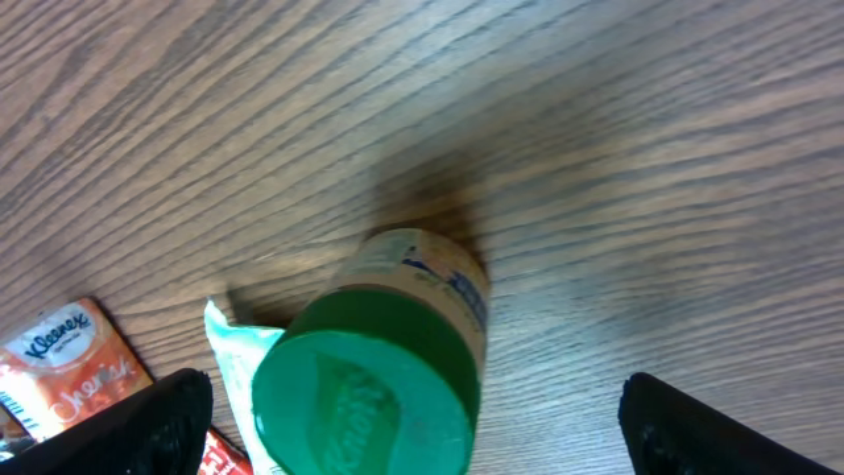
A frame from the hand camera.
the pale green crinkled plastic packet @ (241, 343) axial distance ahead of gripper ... 8.0 cm
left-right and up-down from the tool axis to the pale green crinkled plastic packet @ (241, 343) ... left by 7.9 cm and down by 5.2 cm
